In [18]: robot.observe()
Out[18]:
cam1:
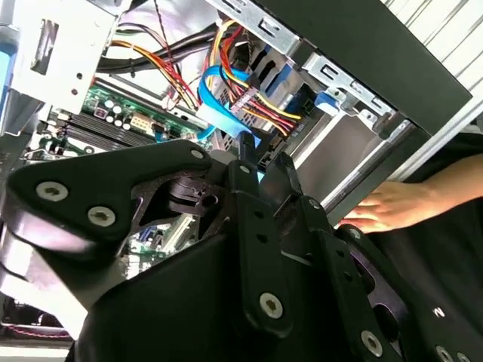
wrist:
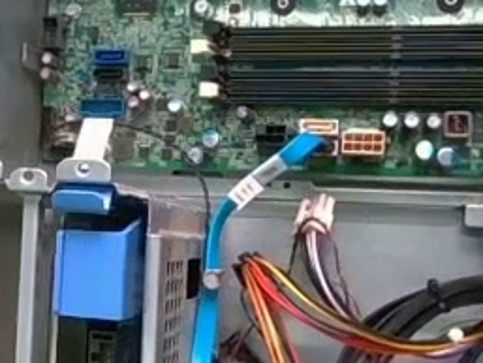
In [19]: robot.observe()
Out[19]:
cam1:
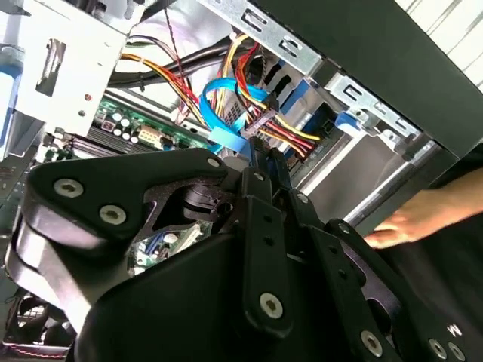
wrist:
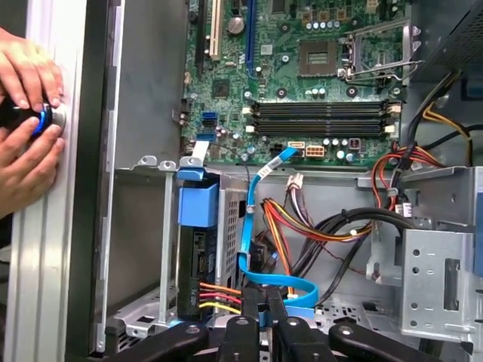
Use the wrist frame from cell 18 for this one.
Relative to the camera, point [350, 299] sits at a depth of 328 millimetres.
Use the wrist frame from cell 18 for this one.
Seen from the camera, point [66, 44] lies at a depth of 370 millimetres.
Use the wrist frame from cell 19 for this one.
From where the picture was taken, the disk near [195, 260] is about 208 millimetres away.
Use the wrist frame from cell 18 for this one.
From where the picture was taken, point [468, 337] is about 296 millimetres away.
